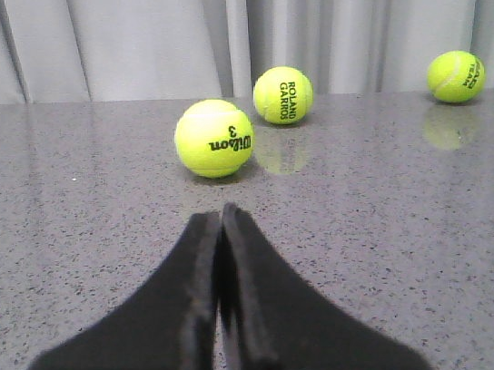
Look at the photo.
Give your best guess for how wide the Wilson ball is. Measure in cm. about 6.5 cm
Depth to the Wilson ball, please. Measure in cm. about 35.0 cm
